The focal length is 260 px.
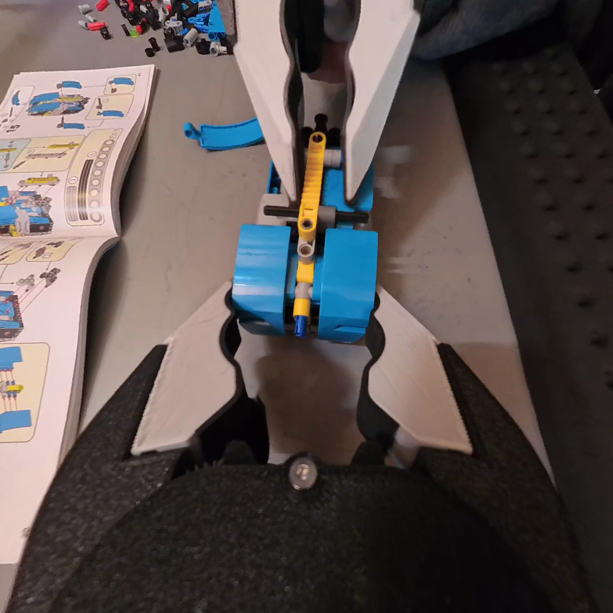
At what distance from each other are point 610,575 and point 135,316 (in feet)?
0.889

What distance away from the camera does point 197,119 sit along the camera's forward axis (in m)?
0.221

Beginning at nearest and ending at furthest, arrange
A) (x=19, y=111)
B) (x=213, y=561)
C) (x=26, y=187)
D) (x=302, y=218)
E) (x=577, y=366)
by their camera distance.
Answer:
(x=213, y=561)
(x=302, y=218)
(x=577, y=366)
(x=26, y=187)
(x=19, y=111)

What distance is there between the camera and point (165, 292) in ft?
0.561

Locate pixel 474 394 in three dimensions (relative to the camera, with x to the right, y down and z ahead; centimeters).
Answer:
(4.7, 2.5, 7.2)

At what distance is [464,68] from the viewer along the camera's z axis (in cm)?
21.8

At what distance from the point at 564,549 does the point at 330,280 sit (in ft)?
0.309

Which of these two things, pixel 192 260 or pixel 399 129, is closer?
pixel 192 260

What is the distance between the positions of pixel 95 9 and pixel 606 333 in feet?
1.731

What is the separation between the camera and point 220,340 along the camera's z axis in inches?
3.57

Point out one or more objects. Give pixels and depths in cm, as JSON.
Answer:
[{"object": "curved blue panel", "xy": [229, 134], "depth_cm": 21.3}, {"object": "yellow toothed beam", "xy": [313, 172], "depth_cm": 12.0}, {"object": "grey table", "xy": [185, 215], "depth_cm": 19.0}, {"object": "black cross axle", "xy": [278, 210], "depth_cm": 11.9}, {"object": "blue brick model", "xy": [262, 272], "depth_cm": 11.7}, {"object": "open instruction booklet", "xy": [49, 199], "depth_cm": 17.7}]

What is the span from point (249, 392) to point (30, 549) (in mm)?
107

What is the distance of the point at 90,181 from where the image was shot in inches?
7.09

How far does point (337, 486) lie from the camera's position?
5.0cm

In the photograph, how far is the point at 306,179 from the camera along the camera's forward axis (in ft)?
0.392

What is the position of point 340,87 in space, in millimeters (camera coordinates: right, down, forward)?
(30, -198, 232)

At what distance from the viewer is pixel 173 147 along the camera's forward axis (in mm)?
212

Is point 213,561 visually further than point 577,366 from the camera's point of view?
No
